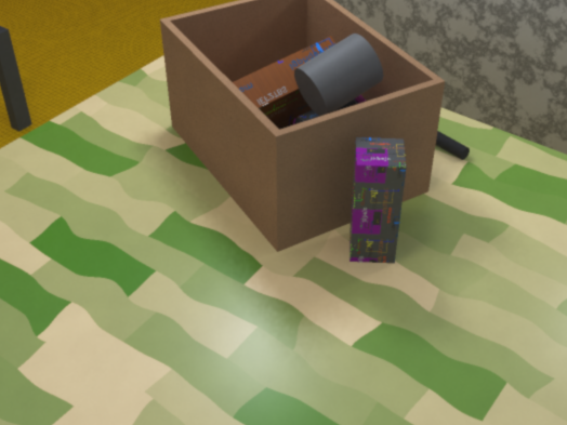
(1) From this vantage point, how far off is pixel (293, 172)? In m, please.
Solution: 1.2 meters
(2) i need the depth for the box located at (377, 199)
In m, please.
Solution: 1.2 meters
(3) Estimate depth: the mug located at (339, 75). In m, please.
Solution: 1.2 meters
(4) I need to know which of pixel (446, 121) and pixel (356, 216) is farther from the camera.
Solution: pixel (446, 121)
